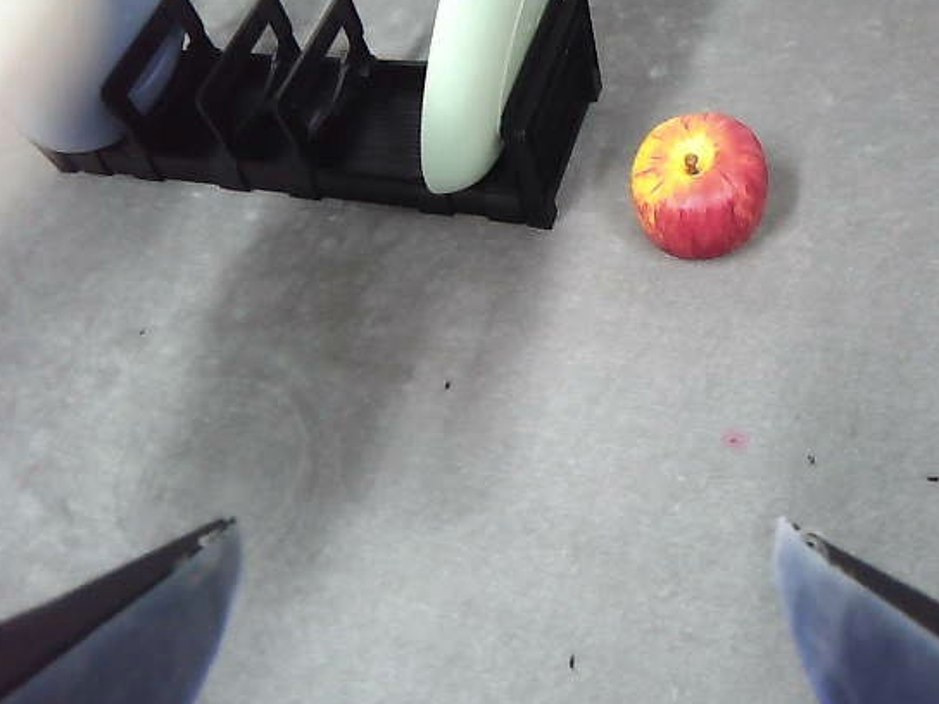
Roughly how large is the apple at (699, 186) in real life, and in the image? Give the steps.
Real span: about 7.3 cm
Edge pixels: (699, 113), (699, 257)
Span in the image = 257 - 113 = 144 px
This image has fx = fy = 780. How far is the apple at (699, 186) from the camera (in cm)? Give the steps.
Depth = focal length * real span / span in the image = 780 * 7.3 / 144 = 39.5 cm
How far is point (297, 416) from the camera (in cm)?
44.6
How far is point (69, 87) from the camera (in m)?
0.479
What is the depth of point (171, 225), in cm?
54.3
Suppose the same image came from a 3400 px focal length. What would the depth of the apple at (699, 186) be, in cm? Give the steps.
Depth = focal length * real span / span in the image = 3400 * 7.3 / 144 = 172.4 cm
